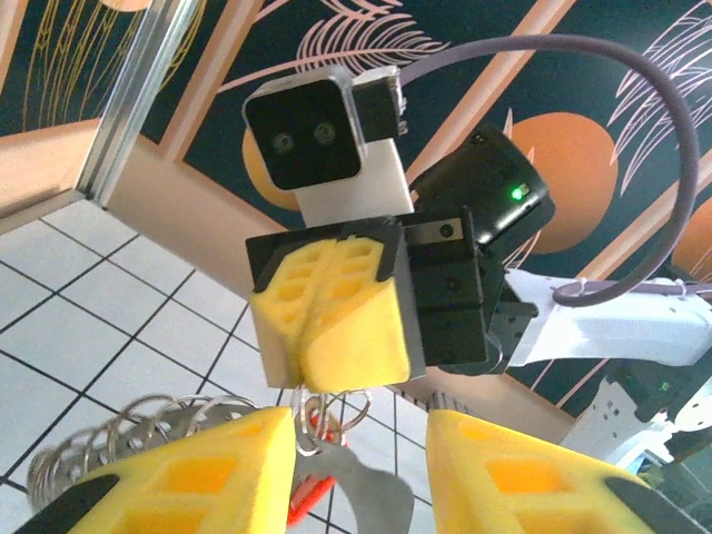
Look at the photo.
Input: So is the spot at (503, 225) further from the camera than 10 cm, would you say? Return JSON.
Output: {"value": true}
Input: how far away is the spot at (501, 283) from the camera in this shot
Give it in cm. No need to be exact. Return JSON.
Output: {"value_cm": 27}
Input: Work out how far the spot at (353, 358) is from the camera's viewpoint. Give it in cm. No need to be exact. Return JSON.
Output: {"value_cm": 13}
Input: Find out if the spot at (63, 251) is farther than 40 cm from the camera
Return JSON.
Output: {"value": true}
Input: Along the viewing direction, how far away is the spot at (417, 304) in cm? No need to be exact. Return JSON.
Output: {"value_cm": 19}
Input: I want to know how far the spot at (605, 213) is from the camera. Give it in cm. No need to be exact. Return JSON.
Output: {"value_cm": 71}
Input: How far into the scene is the spot at (221, 119), counting from the camera in cm? No need to be exact. Return JSON.
Output: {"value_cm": 69}
